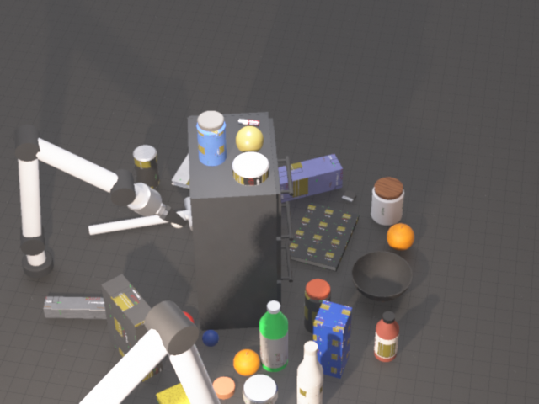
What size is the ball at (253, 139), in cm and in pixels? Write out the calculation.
Real size ~ 6.3 cm
Edges: (236, 139), (263, 139)
Size in the image = 263 - 236 = 27 px
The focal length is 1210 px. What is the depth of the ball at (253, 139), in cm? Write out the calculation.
Depth = focal length * real size / size in the image = 1210 * 6.3 / 27 = 282.3 cm
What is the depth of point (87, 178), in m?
2.961
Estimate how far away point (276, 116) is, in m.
3.696
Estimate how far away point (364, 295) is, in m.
3.134
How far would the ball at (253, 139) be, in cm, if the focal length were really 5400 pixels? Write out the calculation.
Depth = focal length * real size / size in the image = 5400 * 6.3 / 27 = 1260.0 cm
